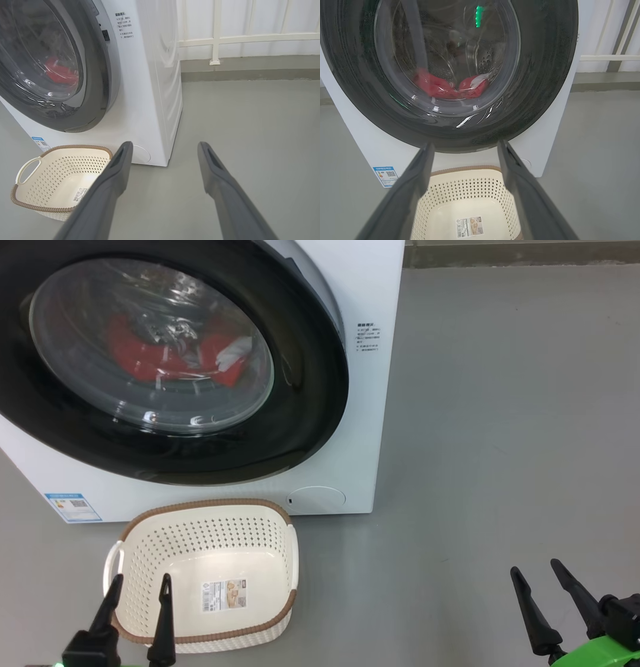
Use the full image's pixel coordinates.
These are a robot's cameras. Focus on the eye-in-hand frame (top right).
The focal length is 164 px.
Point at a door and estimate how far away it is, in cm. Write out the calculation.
Pixel: (540, 100)
Endpoints: (331, 76), (573, 76)
Size in the image = 573 - 331 = 242 px
True size ≈ 53.3 cm
Depth = focal length × true size / size in the image = 164 × 53.3 / 242 = 36.1 cm
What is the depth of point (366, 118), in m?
0.410
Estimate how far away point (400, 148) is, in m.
0.472
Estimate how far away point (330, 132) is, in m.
0.880
